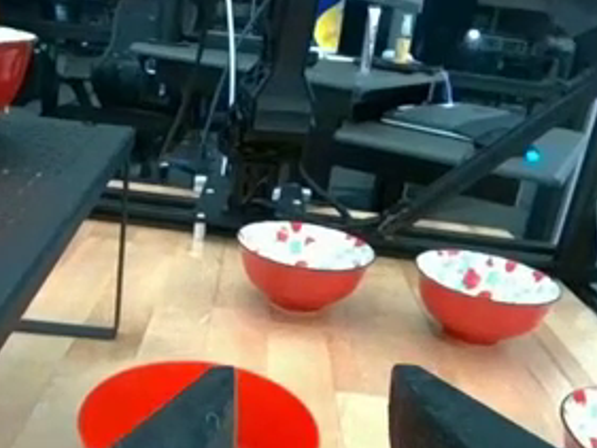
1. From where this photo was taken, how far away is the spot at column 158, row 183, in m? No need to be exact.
0.87 meters.
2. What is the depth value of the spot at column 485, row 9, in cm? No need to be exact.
245 centimeters.
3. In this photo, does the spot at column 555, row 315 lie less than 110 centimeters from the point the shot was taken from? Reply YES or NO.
YES.
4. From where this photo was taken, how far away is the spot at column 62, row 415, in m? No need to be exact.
0.39 meters.
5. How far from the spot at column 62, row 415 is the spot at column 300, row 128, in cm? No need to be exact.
41 centimeters.
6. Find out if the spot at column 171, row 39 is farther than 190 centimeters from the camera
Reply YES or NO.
NO.
